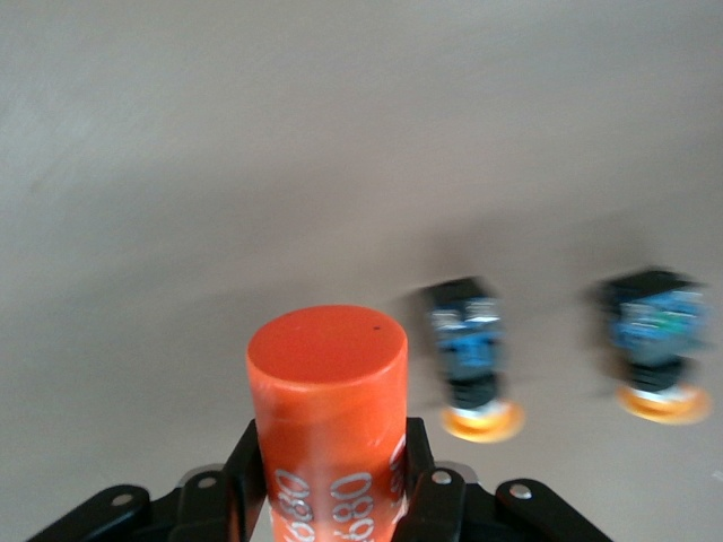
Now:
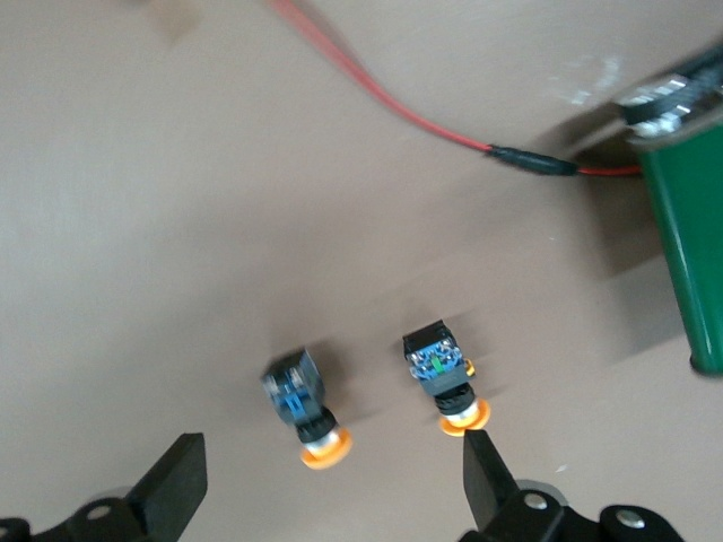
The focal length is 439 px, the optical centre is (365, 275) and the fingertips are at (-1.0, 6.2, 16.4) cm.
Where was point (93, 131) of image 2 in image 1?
out of view
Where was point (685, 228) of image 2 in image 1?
out of view
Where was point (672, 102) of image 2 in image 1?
out of view
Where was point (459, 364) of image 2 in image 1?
[701, 327]
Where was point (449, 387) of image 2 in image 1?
[669, 356]
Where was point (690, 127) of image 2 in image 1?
out of view
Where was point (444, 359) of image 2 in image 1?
[685, 316]
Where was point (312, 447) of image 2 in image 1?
[469, 414]
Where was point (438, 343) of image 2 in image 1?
[680, 292]
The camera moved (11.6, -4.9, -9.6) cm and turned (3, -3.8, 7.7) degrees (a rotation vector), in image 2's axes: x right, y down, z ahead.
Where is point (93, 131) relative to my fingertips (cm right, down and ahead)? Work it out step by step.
Match in image 1: out of view, so can't triangulate
Depth by eye ≈ 26.4 cm
Right of the camera ≈ -16.5 cm
Down from the camera ≈ -8.8 cm
Offset = (right, down, depth) - fingertips = (-16.5, -8.8, 26.4) - (-1.0, 6.2, 16.4) = (-15.5, -15.0, 10.0) cm
Would closing now pinch that exact spot? no
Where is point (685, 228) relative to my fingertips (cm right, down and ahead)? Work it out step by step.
Match in image 1: out of view, so can't triangulate
Depth by eye ≈ 23.1 cm
Right of the camera ≈ 17.1 cm
Down from the camera ≈ -2.5 cm
Offset = (right, down, depth) - fingertips = (17.1, -2.5, 23.1) - (-1.0, 6.2, 16.4) = (18.1, -8.7, 6.7) cm
Would closing now pinch that exact spot? no
